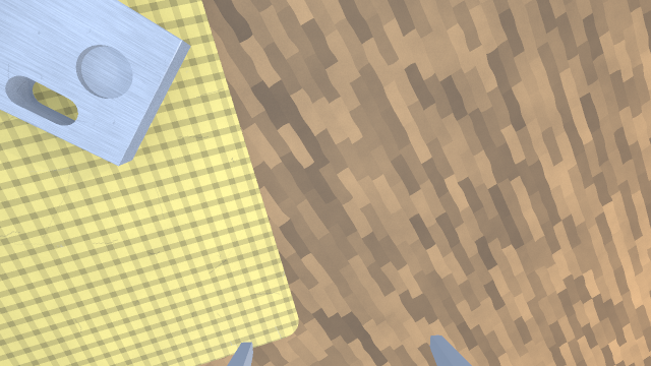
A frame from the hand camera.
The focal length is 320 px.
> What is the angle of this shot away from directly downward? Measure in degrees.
17°.
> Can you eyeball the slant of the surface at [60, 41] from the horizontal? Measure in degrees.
0°.
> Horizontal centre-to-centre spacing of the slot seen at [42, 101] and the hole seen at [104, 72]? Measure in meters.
0.035 m.
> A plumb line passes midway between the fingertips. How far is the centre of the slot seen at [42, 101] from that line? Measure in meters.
0.168 m.
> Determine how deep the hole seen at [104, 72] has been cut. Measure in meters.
0.005 m.
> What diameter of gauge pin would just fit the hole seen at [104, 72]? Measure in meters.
0.027 m.
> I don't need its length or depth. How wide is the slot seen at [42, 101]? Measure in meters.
0.015 m.
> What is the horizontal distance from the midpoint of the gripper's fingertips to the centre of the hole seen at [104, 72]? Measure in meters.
0.153 m.
